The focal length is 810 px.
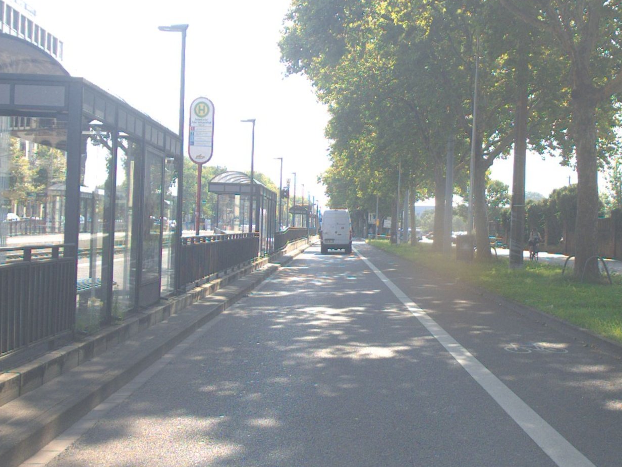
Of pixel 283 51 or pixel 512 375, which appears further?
pixel 283 51

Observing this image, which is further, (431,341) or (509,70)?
(509,70)

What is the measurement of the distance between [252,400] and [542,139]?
42.0 metres

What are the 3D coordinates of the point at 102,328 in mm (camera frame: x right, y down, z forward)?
(-2336, 1009, 9276)

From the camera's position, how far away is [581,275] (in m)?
21.3

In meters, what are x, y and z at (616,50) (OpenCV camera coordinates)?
(9.82, -5.60, 25.63)

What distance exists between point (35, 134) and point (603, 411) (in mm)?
8038

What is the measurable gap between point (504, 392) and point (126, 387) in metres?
3.54

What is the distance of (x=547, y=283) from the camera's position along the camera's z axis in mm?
19527

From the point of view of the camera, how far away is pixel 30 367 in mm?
6888

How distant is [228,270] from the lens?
2057cm

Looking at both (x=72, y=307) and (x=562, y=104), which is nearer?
(x=72, y=307)

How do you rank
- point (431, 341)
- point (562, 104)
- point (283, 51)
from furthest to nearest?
point (562, 104) → point (283, 51) → point (431, 341)

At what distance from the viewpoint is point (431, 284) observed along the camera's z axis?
2133 cm

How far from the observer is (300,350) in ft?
32.8

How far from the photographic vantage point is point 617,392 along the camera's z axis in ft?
24.6

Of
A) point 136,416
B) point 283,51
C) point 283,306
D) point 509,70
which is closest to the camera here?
point 136,416

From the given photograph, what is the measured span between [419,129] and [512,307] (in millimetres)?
35623

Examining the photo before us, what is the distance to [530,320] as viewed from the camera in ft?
43.7

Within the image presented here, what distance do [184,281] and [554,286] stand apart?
879cm

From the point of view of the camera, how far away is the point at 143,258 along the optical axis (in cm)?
1126

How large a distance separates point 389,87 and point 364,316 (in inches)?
1074

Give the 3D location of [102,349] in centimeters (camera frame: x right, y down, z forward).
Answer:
(-222, 118, 886)
